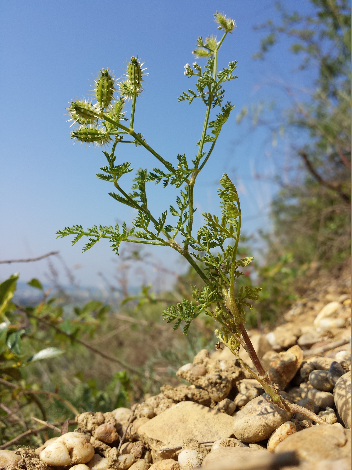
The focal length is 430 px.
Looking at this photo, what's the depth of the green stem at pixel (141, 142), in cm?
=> 12.3 cm, roughly.
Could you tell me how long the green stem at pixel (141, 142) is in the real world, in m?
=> close to 0.027 m
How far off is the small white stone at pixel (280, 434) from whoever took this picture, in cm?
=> 12.7 cm or so.
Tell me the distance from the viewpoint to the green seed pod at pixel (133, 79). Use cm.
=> Around 12.4 cm.
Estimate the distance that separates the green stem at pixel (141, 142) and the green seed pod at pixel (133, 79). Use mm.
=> They're about 18 mm apart.
